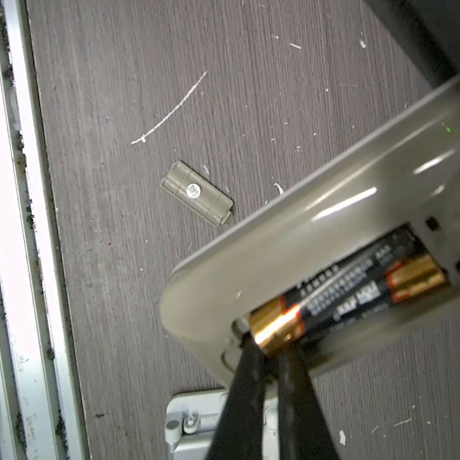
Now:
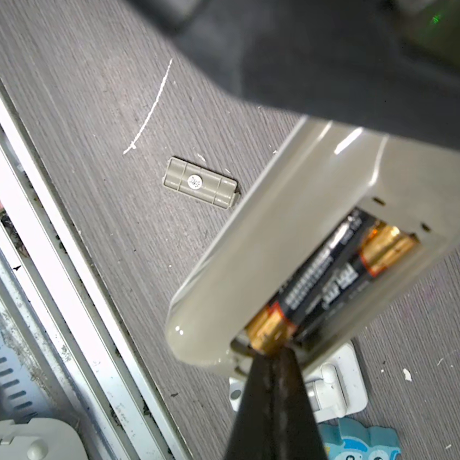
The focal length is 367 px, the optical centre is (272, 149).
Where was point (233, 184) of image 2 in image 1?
[230, 203]
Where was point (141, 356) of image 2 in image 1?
[77, 362]
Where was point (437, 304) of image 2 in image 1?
[384, 369]
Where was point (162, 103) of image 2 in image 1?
[184, 108]
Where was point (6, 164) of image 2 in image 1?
[3, 118]
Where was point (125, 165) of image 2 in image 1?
[129, 156]
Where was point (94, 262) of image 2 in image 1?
[61, 245]
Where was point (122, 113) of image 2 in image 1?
[142, 105]
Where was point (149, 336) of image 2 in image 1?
[94, 341]
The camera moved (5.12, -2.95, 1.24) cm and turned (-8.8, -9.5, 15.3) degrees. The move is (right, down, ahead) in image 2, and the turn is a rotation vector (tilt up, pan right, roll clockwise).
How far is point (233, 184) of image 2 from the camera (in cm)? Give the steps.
Match in image 1: (230, 203)
Lens distortion: small
Without the rotation = (230, 203) rotated by (8.8, 9.5, -15.3) degrees = (299, 148)
Disparity in x = 299 - 233 = 66 px
Pixels from centre = 299 - 272 = 27 px
Depth = (focal length * move right - pixels from centre * move ahead) / disparity = (367 * 5.12 - 27 * 1.24) / 66 = (1879.04 - 33.48) / 66 = 1845.56 / 66 = 28.0 cm
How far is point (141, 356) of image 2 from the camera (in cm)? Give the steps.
Match in image 1: (77, 362)
Lens distortion: small, but non-square pixels can throw off triangulation
Depth: about 32.0 cm
